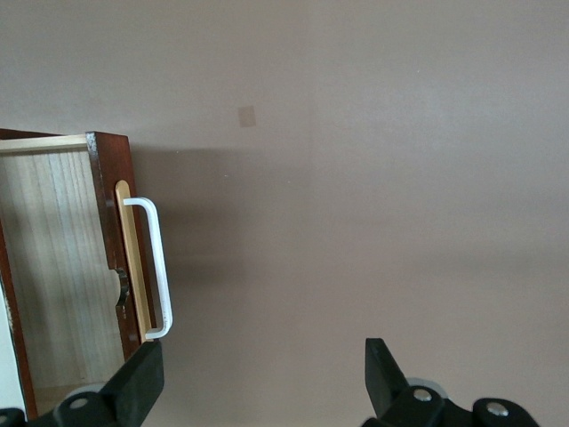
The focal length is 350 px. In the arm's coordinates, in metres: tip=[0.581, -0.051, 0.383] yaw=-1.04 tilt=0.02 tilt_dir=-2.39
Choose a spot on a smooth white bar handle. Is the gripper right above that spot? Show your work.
Smooth white bar handle: at (153, 334)
Going straight down, the gripper lands at: (276, 206)
Offset right in the picture ≈ -0.148 m
Offset up in the picture ≈ -0.129 m
Picture right, in the arm's axes = (cos(yaw), sin(yaw)) = (cos(-1.04), sin(-1.04)) = (0.506, -0.862)
Picture up, in the arm's axes = (-sin(yaw), cos(yaw)) = (0.862, 0.506)
Move = offset right × picture right + offset up × picture up = -0.148 × (0.506, -0.862) + (-0.129) × (0.862, 0.506) = (-0.186, 0.062) m
Target = tip + move = (0.581, -0.051) + (-0.186, 0.062) = (0.395, 0.011) m
Length of the move = √((-0.186)² + 0.062²) = 0.196 m
Lined up (within 0.02 m)? 0.196 ≥ 0.02, so no
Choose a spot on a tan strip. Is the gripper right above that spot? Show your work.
Tan strip: at (123, 190)
Going straight down, the gripper lands at: (276, 206)
Offset right in the picture ≈ -0.167 m
Offset up in the picture ≈ 0.043 m
Picture right, in the arm's axes = (cos(yaw), sin(yaw)) = (cos(-1.04), sin(-1.04)) = (0.506, -0.862)
Picture up, in the arm's axes = (-sin(yaw), cos(yaw)) = (0.862, 0.506)
Move = offset right × picture right + offset up × picture up = -0.167 × (0.506, -0.862) + 0.043 × (0.862, 0.506) = (-0.047, 0.166) m
Target = tip + move = (0.581, -0.051) + (-0.047, 0.166) = (0.534, 0.115) m
Length of the move = √((-0.047)² + 0.166²) = 0.173 m
Lined up (within 0.02 m)? 0.173 ≥ 0.02, so no
